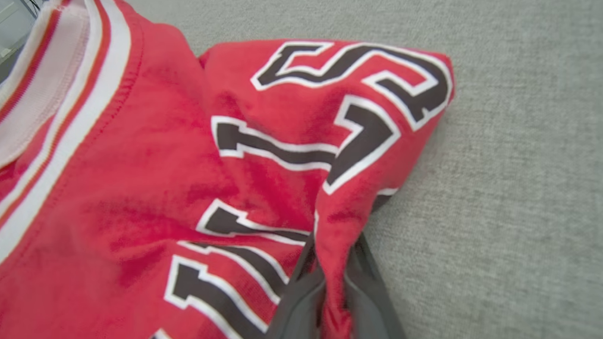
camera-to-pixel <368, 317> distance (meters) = 0.060
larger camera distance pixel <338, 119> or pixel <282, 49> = pixel <282, 49>
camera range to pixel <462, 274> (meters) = 0.075
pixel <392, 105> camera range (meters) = 0.080
